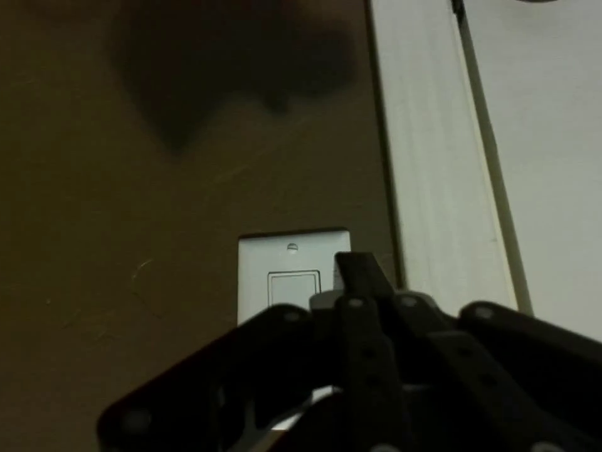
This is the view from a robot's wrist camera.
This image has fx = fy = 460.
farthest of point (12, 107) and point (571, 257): Point (12, 107).
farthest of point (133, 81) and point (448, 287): Point (133, 81).
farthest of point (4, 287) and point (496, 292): Point (4, 287).
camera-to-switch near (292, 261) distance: 12 in.
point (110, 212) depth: 13 in.
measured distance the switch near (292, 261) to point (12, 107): 11 in.
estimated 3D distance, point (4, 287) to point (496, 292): 13 in.
